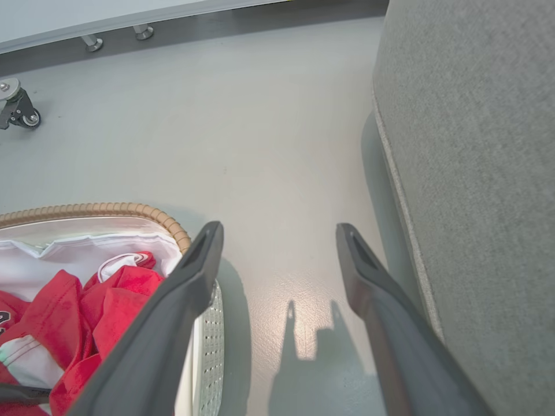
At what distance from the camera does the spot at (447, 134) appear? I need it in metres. I'd say 0.165 metres.
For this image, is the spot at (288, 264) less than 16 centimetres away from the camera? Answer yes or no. no
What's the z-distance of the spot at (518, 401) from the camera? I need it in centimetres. 12.9 centimetres.
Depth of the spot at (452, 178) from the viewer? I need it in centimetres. Roughly 16.5 centimetres.
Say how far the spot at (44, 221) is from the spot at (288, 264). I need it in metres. It comes to 0.255 metres.
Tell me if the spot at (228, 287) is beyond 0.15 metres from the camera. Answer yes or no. yes
